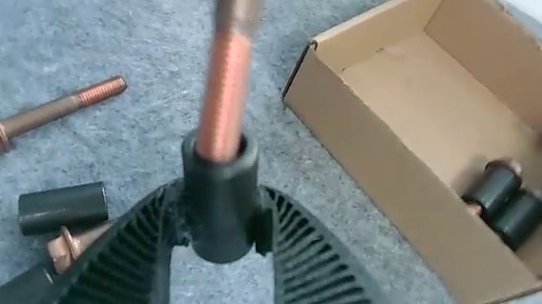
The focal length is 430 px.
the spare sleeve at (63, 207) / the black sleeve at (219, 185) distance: 4 in
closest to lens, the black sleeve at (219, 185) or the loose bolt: The black sleeve
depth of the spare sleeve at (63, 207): 7 in
